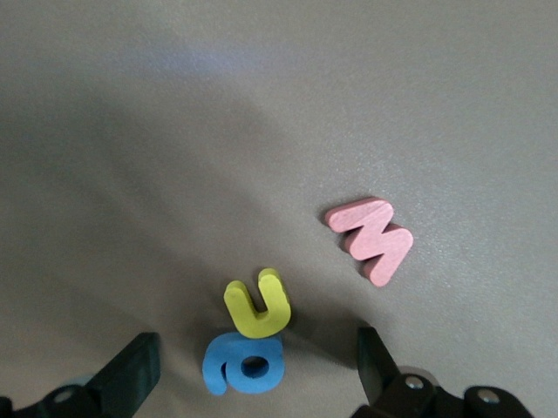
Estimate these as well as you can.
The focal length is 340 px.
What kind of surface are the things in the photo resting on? A plain grey surface
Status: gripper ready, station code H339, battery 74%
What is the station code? H339
Where is the blue lowercase letter located at x=246, y=365 left-right relative to the gripper fingers, and how far? For the blue lowercase letter located at x=246, y=365: 0.4 cm left.
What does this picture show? Three colourful letter-shaped pieces, one yellow, one blue and one pink, lie on a plain grey surface, with two black gripper fingers at the bottom edge.
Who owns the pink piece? Can't tell from the photo
